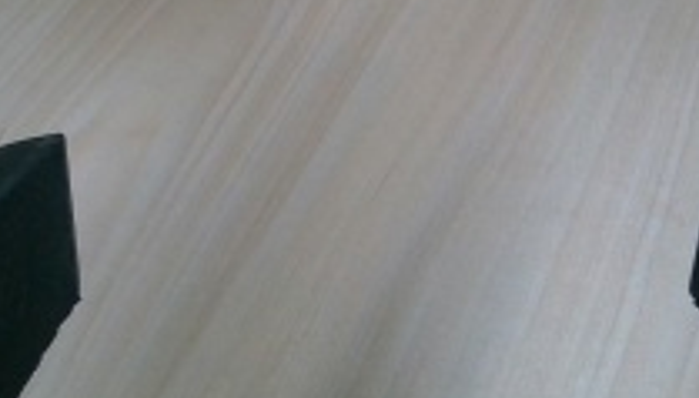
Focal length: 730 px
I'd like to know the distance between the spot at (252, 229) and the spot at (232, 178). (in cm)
1.8 centimeters

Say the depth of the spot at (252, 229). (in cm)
22.5 centimeters

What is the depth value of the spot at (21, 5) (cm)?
24.6 centimeters

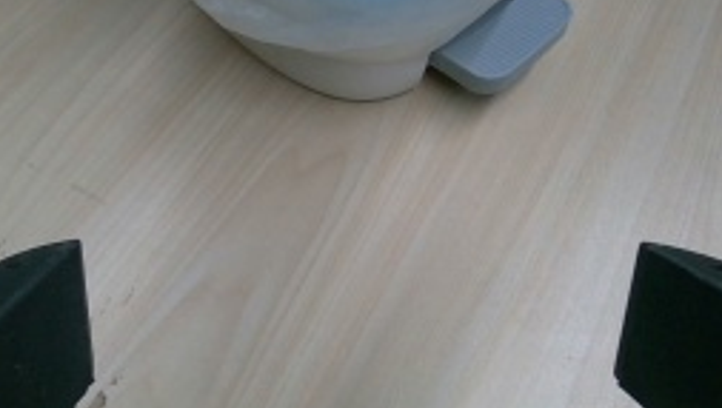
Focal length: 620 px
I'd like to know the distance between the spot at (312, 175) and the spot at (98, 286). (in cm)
10.6 centimeters

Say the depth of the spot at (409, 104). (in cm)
30.9 centimeters

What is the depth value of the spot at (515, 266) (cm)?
27.0 centimeters

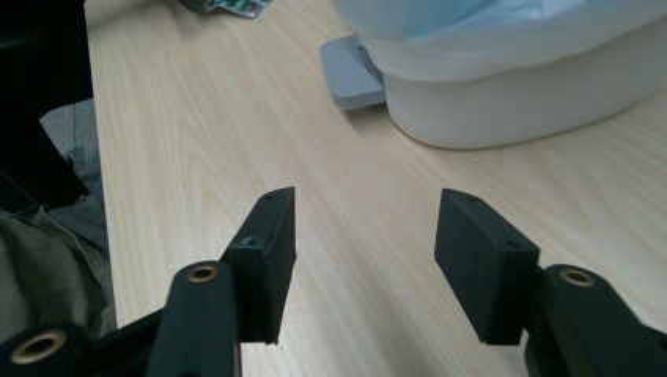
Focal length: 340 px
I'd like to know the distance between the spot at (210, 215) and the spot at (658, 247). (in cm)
23.7 centimeters

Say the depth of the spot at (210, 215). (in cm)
21.6 centimeters

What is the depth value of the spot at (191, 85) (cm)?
30.3 centimeters

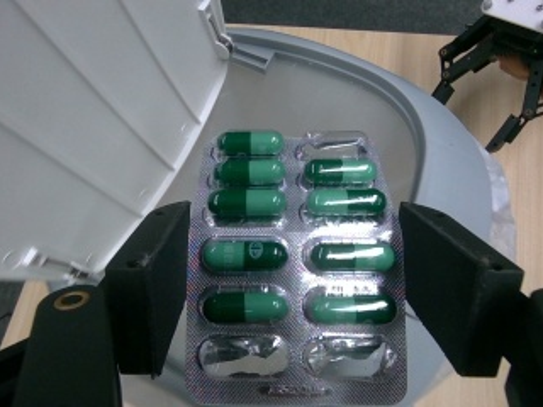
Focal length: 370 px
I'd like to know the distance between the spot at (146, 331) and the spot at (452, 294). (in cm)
6.0 centimeters

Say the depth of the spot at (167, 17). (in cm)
16.9 centimeters

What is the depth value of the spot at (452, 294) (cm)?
7.5 centimeters

